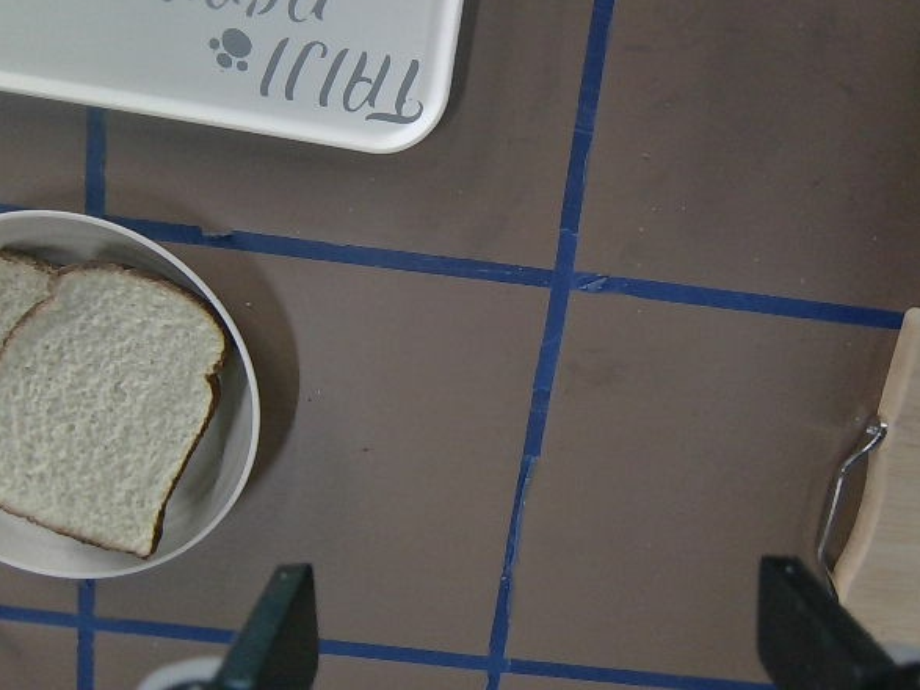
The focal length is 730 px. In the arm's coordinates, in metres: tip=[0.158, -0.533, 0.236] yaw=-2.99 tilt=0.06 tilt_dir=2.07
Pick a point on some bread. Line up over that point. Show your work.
Bread: pixel (96, 399)
Where the gripper would land: (492, 349)
Gap right in the picture: about -0.197 m
Gap up in the picture: about -0.011 m
Picture right, in the arm's axes = (cos(yaw), sin(yaw)) = (cos(-2.99), sin(-2.99)) = (-0.989, -0.151)
Picture up, in the arm's axes = (-sin(yaw), cos(yaw)) = (0.151, -0.989)
Move = gap right * picture right + gap up * picture up = -0.197 * (-0.989, -0.151) + (-0.011) * (0.151, -0.989) = (0.193, 0.041) m
Target = tip + move = (0.158, -0.533) + (0.193, 0.041) = (0.351, -0.492) m
Length of the move = sqrt(0.193^2 + 0.041^2) = 0.197 m
Lined up to begin with (within 0.02 m)? 0.197 >= 0.02, so no
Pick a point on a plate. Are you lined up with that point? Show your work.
Plate: pixel (58, 236)
Where the gripper would land: (492, 349)
Gap right in the picture: about -0.217 m
Gap up in the picture: about 0.068 m
Picture right, in the arm's axes = (cos(yaw), sin(yaw)) = (cos(-2.99), sin(-2.99)) = (-0.989, -0.151)
Picture up, in the arm's axes = (-sin(yaw), cos(yaw)) = (0.151, -0.989)
Move = gap right * picture right + gap up * picture up = -0.217 * (-0.989, -0.151) + 0.068 * (0.151, -0.989) = (0.225, -0.034) m
Target = tip + move = (0.158, -0.533) + (0.225, -0.034) = (0.383, -0.567) m
Length of the move = sqrt(0.225^2 + (-0.034)^2) = 0.228 m
Lined up (within 0.02 m)? 0.228 >= 0.02, so no
